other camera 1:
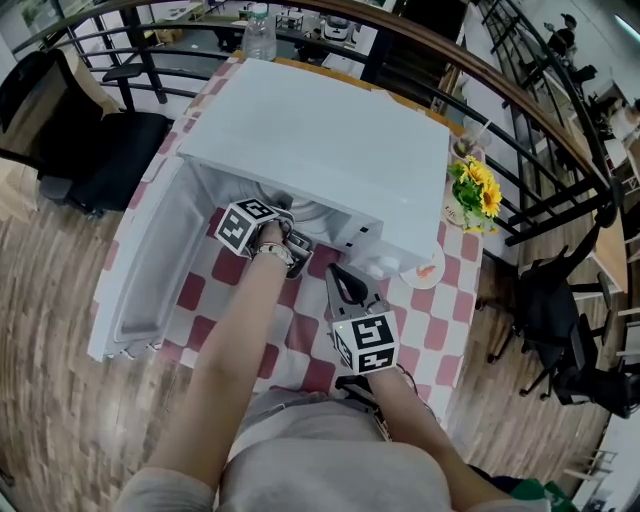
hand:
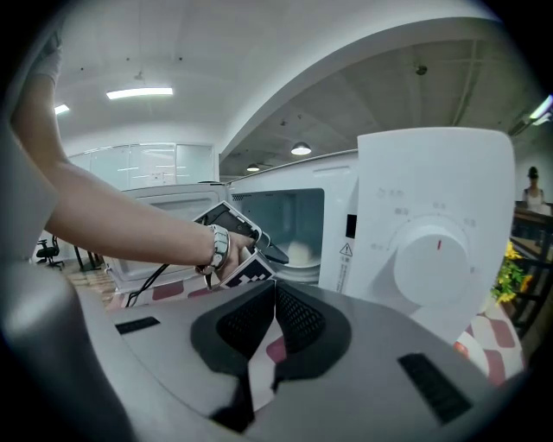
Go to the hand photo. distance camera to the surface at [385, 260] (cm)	6
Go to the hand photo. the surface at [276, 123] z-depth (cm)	324
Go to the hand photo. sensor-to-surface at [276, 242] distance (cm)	47
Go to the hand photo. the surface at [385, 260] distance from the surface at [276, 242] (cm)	42
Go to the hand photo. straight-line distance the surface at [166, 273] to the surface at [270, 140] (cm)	507
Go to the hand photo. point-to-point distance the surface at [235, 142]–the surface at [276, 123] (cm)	164
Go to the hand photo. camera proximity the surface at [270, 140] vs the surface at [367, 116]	surface at [367, 116]
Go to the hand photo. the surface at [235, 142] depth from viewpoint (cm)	242
